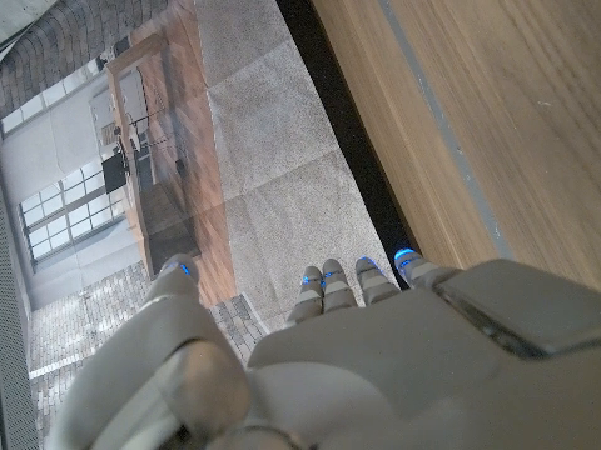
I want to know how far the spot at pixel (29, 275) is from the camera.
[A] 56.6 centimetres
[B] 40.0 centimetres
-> A
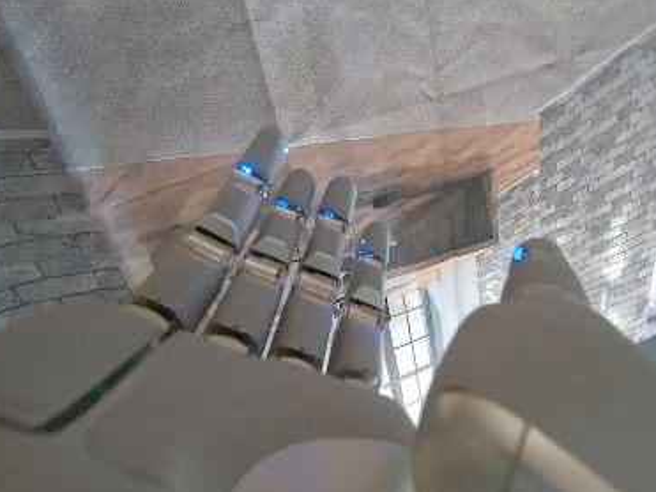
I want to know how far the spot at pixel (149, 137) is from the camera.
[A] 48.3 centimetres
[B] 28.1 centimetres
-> A
